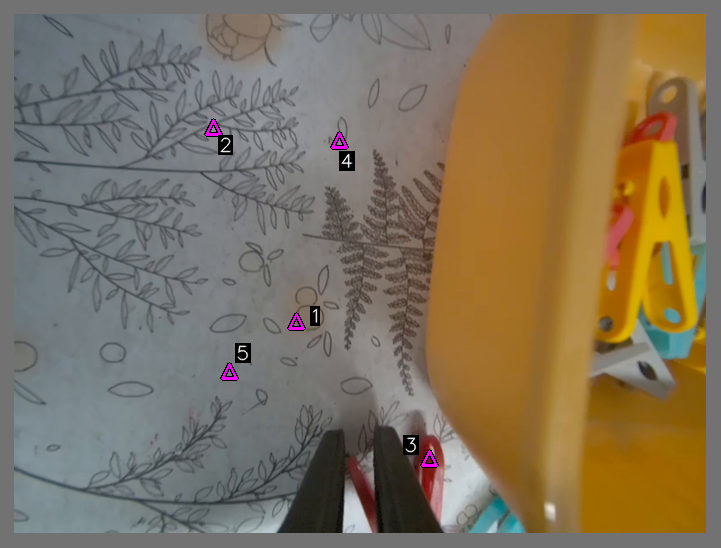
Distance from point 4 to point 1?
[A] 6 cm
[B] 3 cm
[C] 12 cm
[A] 6 cm
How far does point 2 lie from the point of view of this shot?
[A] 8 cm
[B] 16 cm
[A] 8 cm
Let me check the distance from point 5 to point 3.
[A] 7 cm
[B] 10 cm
[A] 7 cm
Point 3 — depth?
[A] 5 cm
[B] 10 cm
[B] 10 cm
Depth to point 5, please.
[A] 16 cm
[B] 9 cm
[B] 9 cm
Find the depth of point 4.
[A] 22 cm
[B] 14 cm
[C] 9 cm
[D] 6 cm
[C] 9 cm
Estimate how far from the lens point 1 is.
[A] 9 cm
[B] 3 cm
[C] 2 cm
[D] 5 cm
[A] 9 cm
